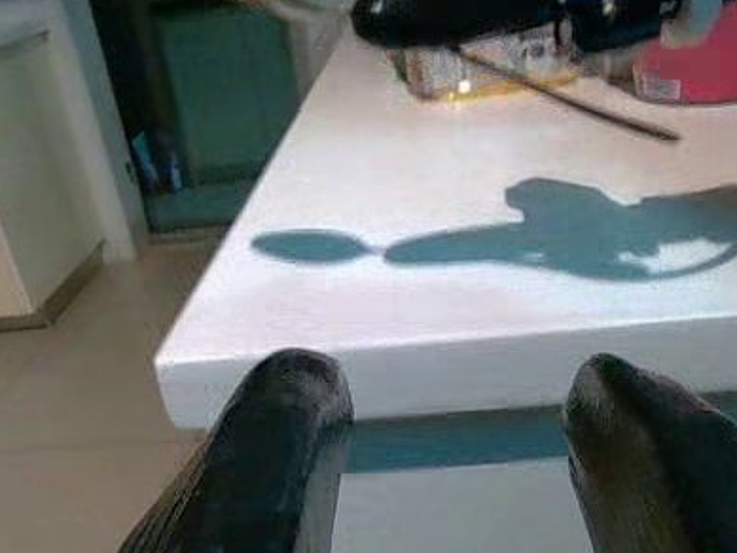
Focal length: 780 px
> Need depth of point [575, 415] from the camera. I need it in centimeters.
Roughly 9.9 centimeters
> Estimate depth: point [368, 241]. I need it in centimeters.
Roughly 40.0 centimeters
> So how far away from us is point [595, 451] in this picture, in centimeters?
Roughly 8.9 centimeters
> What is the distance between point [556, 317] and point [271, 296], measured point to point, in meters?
Roughly 0.130 meters
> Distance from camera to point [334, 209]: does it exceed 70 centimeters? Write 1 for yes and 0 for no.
0
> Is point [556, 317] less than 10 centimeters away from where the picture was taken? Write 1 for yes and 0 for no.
0
